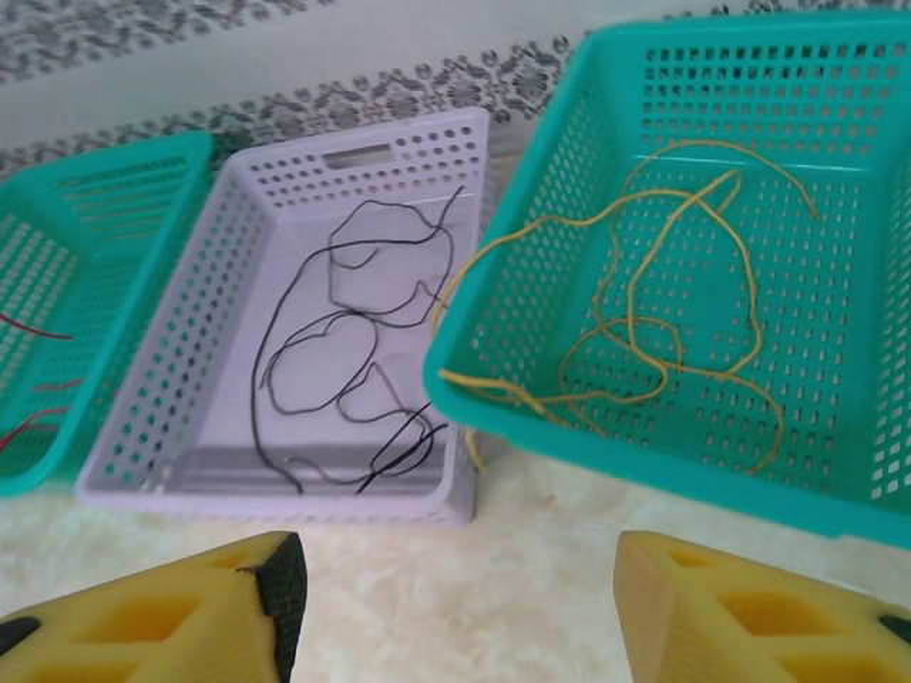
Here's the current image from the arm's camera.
1. Determine if the end effector, advanced 50 centimetres along its pointing direction, would still be short of the lilac basket at [185, 384]. Reply YES or NO.
NO.
2. Left or right of the claw is the lilac basket at [185, 384]?
Left.
